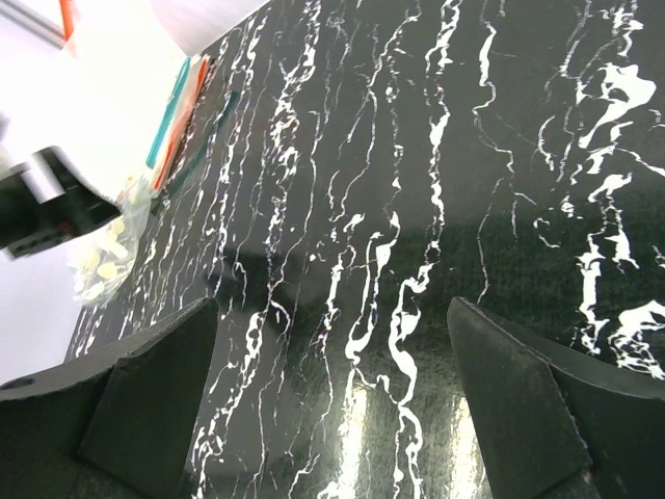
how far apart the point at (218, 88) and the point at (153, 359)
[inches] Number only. 25.6
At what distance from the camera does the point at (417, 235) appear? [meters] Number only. 0.309
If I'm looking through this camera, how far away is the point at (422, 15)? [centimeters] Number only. 38.7
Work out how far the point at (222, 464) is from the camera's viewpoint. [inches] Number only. 14.5
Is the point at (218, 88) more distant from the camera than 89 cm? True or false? false
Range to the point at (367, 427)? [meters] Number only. 0.284
